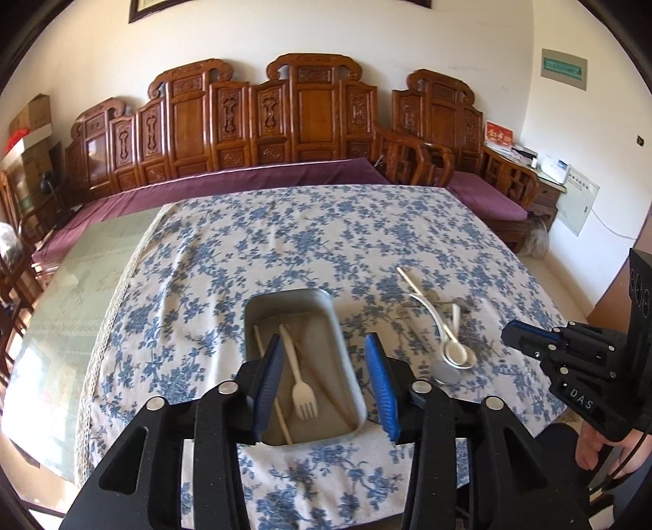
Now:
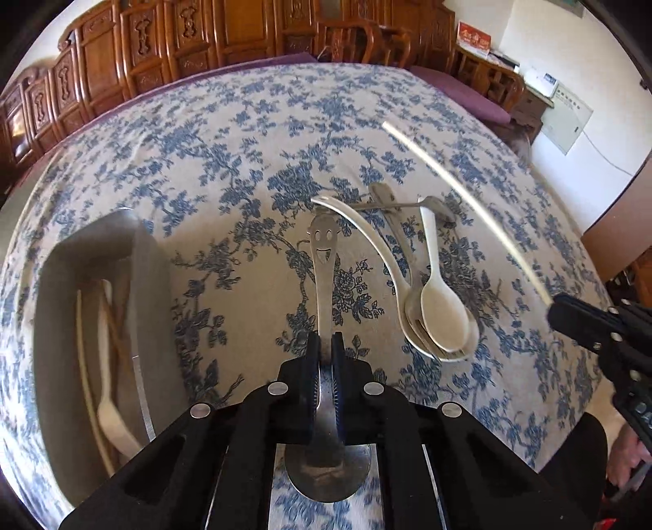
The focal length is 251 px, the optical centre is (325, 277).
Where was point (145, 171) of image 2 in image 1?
[291, 261]
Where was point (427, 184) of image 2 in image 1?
[456, 289]
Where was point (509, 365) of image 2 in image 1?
[497, 380]
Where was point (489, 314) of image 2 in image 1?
[486, 355]
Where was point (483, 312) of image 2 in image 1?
[482, 354]
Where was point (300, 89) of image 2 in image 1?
[379, 214]
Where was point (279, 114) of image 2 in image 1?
[371, 237]
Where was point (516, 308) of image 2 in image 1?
[502, 353]
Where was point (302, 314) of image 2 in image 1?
[400, 349]
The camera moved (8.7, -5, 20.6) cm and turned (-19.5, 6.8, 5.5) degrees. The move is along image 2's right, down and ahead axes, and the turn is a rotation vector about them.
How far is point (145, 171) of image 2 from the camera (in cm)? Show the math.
Same point in image 1: (291, 261)
Lens distortion: too large to triangulate
Depth ≈ 22.6 cm
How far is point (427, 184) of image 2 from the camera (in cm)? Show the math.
Same point in image 1: (456, 289)
Lens distortion: too large to triangulate
Depth ≈ 24.1 cm
